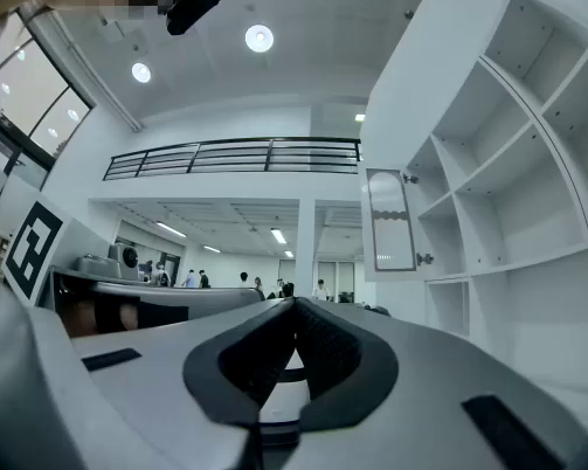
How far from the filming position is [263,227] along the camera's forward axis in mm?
4015

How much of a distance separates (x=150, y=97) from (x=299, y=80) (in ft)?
13.198

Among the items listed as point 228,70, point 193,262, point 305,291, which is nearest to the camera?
point 305,291

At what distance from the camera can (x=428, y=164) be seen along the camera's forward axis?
804 mm

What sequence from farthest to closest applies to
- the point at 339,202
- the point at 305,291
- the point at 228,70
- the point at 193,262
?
the point at 193,262
the point at 228,70
the point at 339,202
the point at 305,291

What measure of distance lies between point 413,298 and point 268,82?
4399mm

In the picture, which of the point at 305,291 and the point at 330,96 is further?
the point at 330,96

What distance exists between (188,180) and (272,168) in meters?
1.408

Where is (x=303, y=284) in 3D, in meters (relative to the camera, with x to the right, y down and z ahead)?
(0.107, 0.581, 2.042)

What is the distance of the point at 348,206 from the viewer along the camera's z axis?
244.3cm

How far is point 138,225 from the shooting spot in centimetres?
419.5

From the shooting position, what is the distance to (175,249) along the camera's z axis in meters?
5.329

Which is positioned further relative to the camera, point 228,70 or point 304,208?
point 228,70

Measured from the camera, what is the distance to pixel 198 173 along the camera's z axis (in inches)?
100.59

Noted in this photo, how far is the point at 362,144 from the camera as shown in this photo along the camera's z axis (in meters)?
2.542

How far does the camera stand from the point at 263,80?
2.955 m

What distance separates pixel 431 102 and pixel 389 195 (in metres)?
0.782

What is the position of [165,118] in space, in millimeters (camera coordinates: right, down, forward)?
(-3325, -2862, 3342)

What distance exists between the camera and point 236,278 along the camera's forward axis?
5.435 metres

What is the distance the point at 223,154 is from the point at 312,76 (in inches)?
99.75

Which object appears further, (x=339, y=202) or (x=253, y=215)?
(x=253, y=215)

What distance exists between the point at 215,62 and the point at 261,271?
5661 millimetres

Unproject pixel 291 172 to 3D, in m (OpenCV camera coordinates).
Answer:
(-0.036, -0.897, 2.427)
